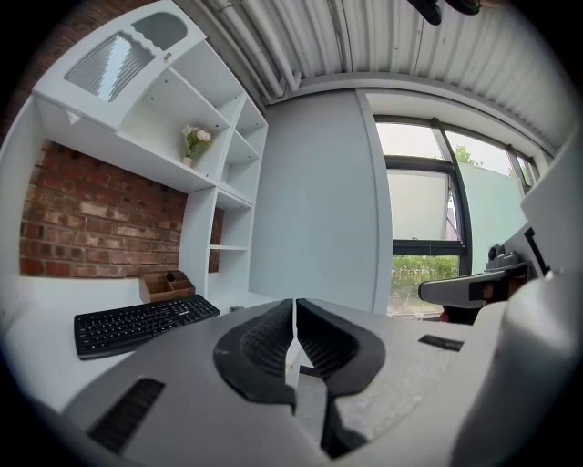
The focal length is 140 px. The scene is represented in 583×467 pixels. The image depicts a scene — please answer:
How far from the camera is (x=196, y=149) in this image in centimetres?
53.8

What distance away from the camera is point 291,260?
1.01 metres

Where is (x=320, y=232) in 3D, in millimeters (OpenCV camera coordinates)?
(200, 0, 968)

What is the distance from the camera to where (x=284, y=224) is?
1.07 meters

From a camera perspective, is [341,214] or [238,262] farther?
[341,214]

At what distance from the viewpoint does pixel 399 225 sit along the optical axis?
1.12 meters

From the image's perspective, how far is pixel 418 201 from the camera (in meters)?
1.08

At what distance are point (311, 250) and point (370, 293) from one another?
49.8 cm

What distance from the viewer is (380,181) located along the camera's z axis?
870 mm

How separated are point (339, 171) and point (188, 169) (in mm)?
967

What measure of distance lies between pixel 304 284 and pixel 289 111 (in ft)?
5.75

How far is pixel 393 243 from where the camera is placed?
1073 mm

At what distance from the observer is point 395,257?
3.634ft

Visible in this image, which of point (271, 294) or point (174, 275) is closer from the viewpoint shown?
point (174, 275)

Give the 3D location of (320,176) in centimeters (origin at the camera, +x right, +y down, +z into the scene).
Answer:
(21.9, -43.7, 102.4)

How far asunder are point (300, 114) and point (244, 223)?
51.74 inches

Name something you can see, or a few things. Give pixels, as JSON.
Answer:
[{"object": "keyboard", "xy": [137, 324]}]

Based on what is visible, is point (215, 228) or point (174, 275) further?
point (215, 228)
